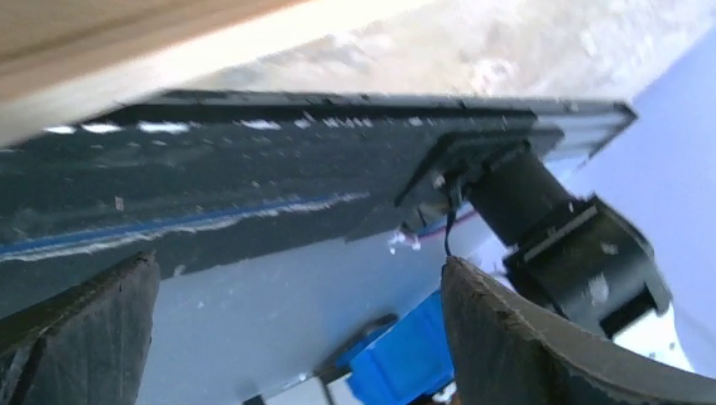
Prompt: Identify whichever of the spot at pixel [442, 141] and the spot at pixel [681, 54] lies farther from the camera. Answer in JSON.
Response: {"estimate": "spot at pixel [681, 54]"}

Prompt: I'd like the distance from the camera to the spot at pixel [190, 129]. [centimeters] No need to be exact. Answer in JSON.
Response: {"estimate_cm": 20}

Prompt: How far away does the spot at pixel [616, 5] sit from the point where this was shot? [centimeters] No need to be exact. Answer in JSON.
Response: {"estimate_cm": 33}

Prompt: What's the depth to the spot at pixel [11, 131]? [centimeters] No need to be exact. Answer in JSON.
Response: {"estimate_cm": 12}

